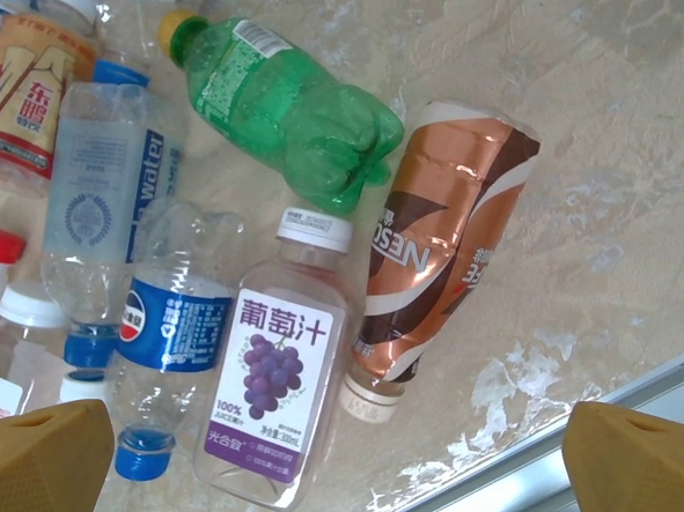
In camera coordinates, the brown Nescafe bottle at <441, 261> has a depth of 0.21 m.
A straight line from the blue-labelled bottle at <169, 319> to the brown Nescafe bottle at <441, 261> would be 0.14 m long.
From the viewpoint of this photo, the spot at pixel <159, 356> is 0.23 m away.
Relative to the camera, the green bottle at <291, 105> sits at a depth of 0.22 m.
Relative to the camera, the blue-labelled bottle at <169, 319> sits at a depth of 0.23 m.
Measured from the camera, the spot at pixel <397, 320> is 0.22 m away.
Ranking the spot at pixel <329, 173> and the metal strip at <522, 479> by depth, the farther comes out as the metal strip at <522, 479>.
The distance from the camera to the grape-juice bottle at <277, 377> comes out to 0.24 m.
